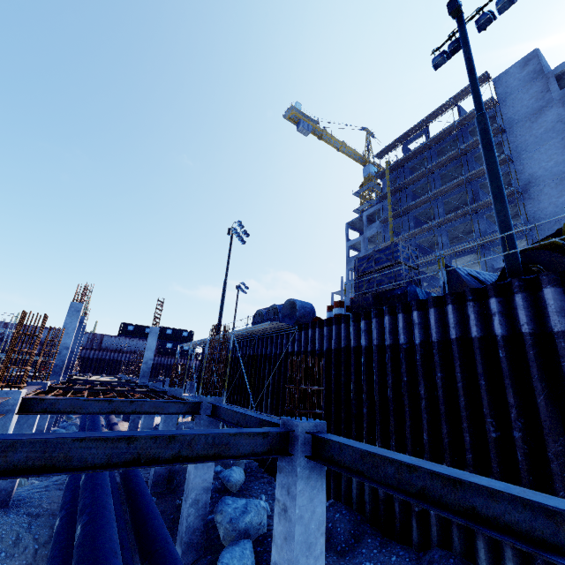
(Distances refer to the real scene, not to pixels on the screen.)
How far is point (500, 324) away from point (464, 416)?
90.7 inches

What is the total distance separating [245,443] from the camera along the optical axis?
4477 millimetres

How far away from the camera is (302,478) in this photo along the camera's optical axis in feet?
14.9

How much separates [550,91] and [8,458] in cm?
4365

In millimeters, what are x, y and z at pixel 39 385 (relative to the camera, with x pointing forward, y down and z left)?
(10492, 3820, 9033)

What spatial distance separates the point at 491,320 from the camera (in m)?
6.69

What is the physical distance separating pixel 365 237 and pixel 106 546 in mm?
44574

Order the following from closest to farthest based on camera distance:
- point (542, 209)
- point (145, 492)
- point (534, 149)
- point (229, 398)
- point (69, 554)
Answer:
point (69, 554), point (145, 492), point (229, 398), point (542, 209), point (534, 149)

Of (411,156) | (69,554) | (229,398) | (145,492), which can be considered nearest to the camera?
(69,554)

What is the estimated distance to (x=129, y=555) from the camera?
18.6 feet

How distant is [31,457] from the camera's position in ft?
10.4

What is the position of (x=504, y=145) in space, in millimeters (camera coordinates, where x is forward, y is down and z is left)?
(28625, -13910, -22497)

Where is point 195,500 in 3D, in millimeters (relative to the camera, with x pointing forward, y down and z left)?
(7996, 6159, 2461)

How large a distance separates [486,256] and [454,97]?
2136cm

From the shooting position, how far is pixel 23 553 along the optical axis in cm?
800

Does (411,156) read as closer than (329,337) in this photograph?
No

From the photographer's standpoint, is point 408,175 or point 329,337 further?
point 408,175

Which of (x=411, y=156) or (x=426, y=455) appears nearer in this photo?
(x=426, y=455)

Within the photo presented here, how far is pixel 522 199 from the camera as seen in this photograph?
90.1 feet

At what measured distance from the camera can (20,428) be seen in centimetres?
996

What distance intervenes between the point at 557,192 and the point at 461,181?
880cm

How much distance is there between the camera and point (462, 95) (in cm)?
3509

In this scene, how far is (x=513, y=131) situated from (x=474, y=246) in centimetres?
1269
